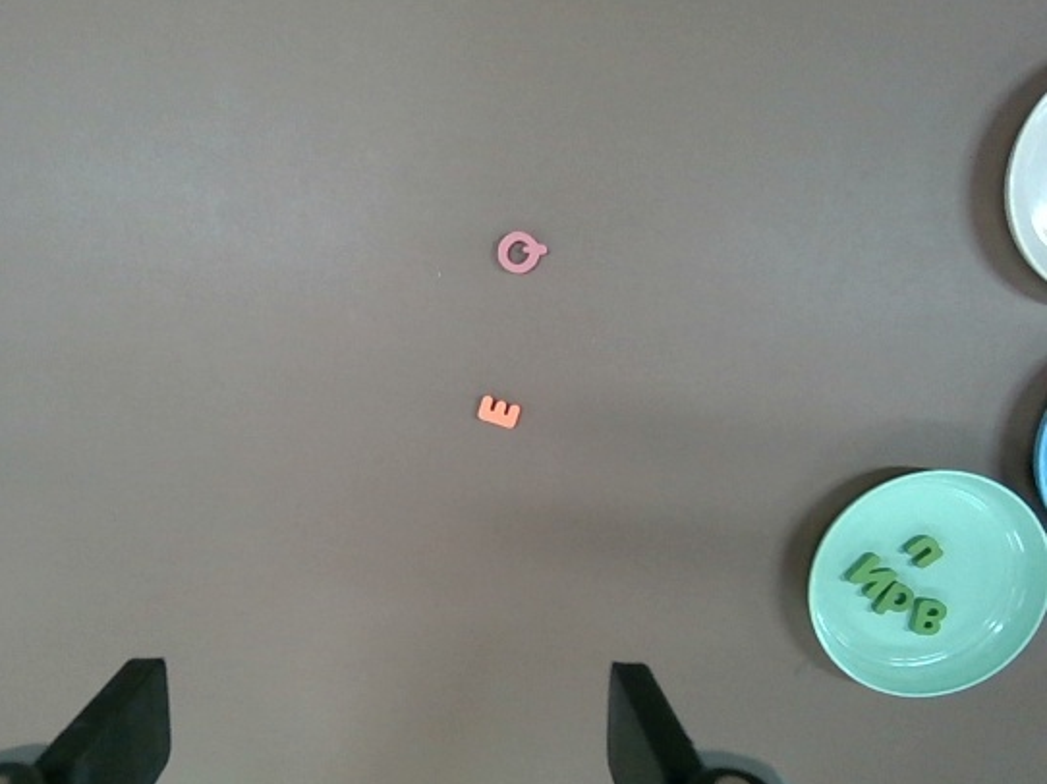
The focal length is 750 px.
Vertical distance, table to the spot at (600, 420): 0 cm
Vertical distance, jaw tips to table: 47 cm
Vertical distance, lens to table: 62 cm
